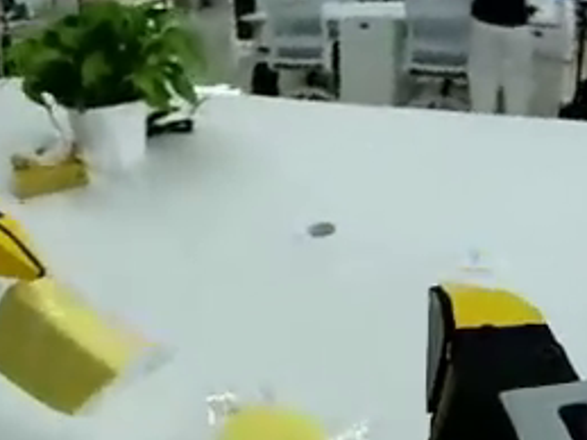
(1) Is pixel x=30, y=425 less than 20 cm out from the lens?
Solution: No
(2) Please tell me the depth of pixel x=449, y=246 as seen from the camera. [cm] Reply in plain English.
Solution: Seen from the camera, pixel x=449, y=246 lies at a depth of 61.2 cm.
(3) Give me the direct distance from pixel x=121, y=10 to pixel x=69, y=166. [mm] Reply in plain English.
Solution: The distance separating pixel x=121, y=10 and pixel x=69, y=166 is roughly 294 mm.
